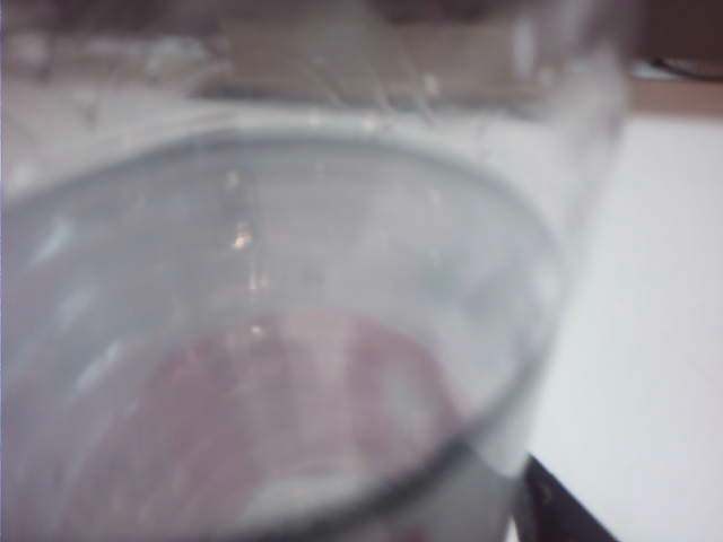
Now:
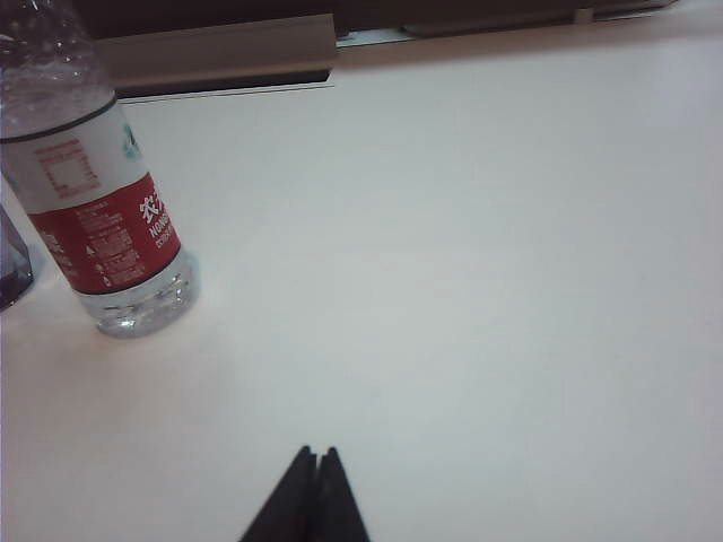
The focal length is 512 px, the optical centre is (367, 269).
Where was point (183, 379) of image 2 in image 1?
out of view
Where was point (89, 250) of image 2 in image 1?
out of view
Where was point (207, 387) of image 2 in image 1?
out of view
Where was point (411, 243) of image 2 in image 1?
out of view
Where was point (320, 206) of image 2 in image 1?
[690, 418]
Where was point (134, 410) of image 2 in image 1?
out of view
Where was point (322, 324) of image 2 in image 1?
out of view
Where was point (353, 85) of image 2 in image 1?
[620, 138]
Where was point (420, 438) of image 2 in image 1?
out of view
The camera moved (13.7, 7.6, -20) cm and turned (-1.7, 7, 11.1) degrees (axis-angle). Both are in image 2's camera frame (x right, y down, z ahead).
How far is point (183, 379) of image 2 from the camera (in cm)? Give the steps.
In image 1: out of view, so can't triangulate
Depth ≈ 27.5 cm
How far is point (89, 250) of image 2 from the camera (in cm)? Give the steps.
In image 1: out of view, so can't triangulate
Depth ≈ 26.5 cm
